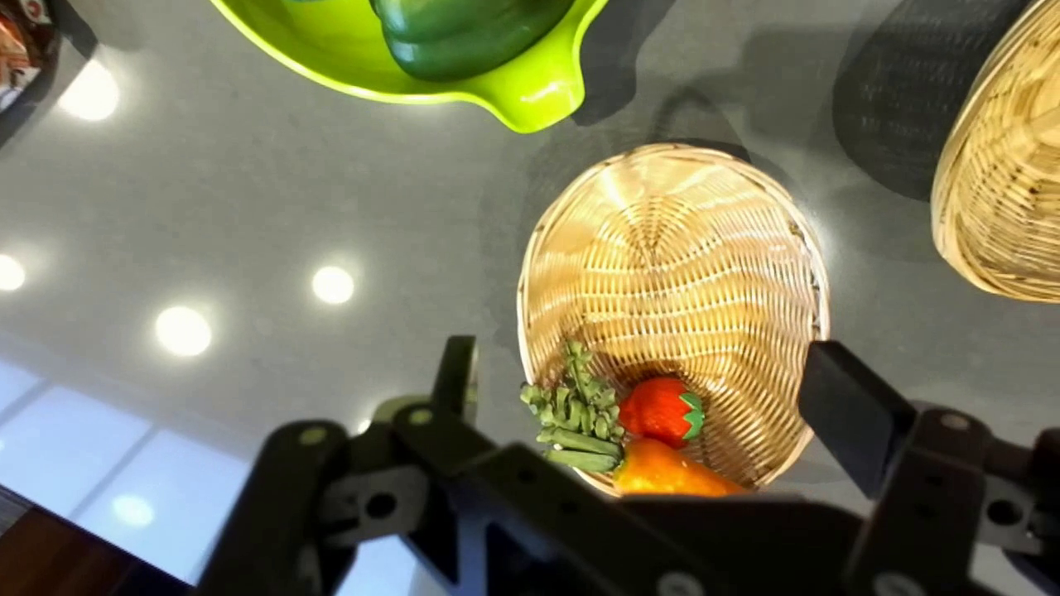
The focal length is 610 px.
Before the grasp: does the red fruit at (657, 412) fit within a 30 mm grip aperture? No.
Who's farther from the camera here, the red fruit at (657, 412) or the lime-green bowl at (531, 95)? The red fruit.
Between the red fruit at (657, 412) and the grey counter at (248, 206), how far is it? 274 mm.
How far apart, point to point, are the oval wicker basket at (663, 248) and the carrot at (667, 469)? 124 mm.
